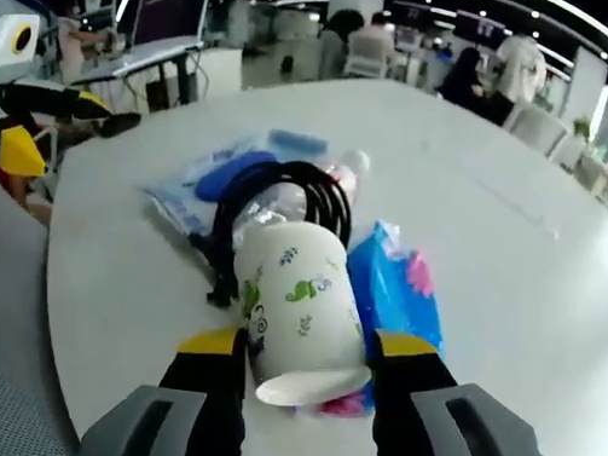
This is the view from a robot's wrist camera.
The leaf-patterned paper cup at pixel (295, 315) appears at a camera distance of 9.7 centimeters.
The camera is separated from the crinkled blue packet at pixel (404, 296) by 15.9 centimeters.
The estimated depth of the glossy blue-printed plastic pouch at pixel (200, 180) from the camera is 26.9 centimeters.
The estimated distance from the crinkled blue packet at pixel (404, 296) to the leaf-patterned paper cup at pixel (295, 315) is 9.5 centimeters.
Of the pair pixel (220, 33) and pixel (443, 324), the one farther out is pixel (220, 33).
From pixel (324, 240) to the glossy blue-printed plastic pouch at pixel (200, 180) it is 19.9 centimeters.
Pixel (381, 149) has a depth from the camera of 37.8 centimeters.
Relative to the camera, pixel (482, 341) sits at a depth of 15.6 centimeters.
